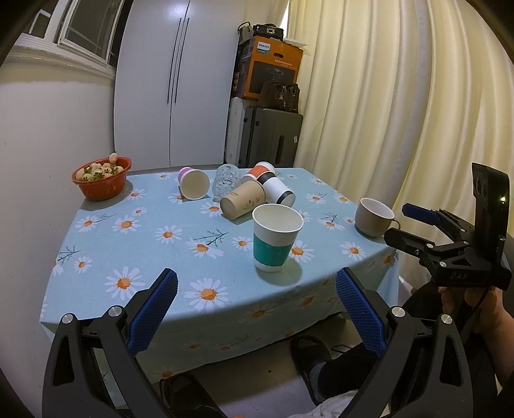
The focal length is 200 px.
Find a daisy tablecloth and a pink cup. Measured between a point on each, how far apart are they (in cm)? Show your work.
Daisy tablecloth: pixel (161, 257), depth ≈ 29.7 cm
Pink cup: pixel (193, 183), depth ≈ 45.3 cm
Difference across the image ≈ 14.5 cm
Depth difference = 45.3 - 29.7 = 15.6 cm
Total distance = √(difference across the image² + depth difference²) = √(14.5² + 15.6²) = 21.3 cm
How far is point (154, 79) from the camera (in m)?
1.137
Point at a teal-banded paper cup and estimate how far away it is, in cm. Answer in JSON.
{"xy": [277, 242], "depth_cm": 26.9}
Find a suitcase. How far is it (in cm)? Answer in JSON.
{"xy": [273, 137], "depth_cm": 132.9}
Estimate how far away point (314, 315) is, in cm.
41.5
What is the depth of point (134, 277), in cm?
25.0
